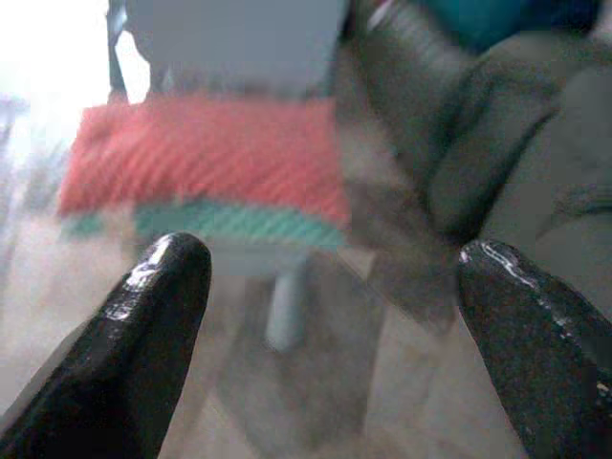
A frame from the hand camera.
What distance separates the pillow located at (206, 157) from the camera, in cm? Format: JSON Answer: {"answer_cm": 55.9}
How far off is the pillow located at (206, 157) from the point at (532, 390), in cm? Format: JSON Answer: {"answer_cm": 53.9}
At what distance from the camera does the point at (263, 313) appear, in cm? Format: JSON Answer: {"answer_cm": 91.1}
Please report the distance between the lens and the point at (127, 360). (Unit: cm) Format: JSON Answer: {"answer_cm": 6.0}
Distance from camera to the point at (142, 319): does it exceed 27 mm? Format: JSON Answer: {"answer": true}
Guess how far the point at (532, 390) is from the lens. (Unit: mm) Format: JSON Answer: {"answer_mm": 72}
